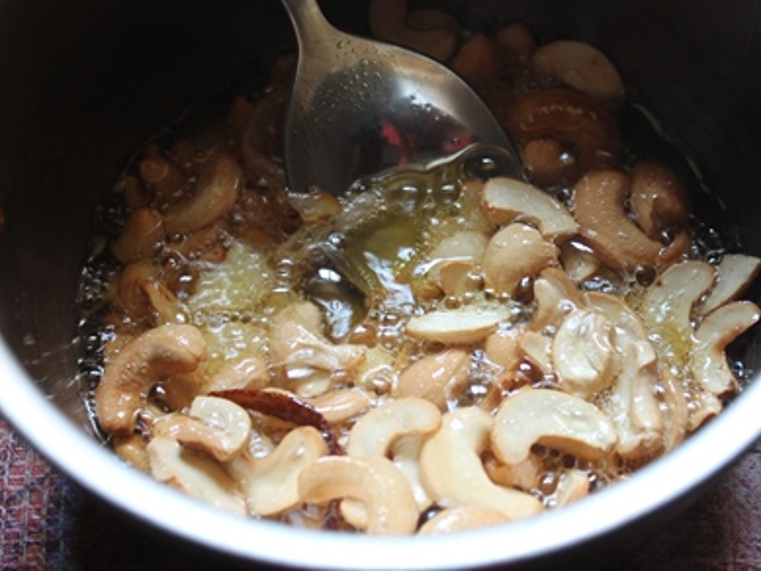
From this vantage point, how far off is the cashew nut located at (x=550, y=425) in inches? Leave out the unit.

12.8

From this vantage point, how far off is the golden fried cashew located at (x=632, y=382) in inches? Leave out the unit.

13.3

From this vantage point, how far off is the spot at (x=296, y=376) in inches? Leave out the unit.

13.8

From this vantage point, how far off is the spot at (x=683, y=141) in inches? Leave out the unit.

15.1

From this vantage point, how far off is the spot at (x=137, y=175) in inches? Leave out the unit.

15.1

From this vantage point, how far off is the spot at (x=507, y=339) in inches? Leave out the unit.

13.7

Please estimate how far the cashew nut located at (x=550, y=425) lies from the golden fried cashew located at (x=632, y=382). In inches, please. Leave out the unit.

0.8

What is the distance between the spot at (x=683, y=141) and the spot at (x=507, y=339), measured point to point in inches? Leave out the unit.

2.7

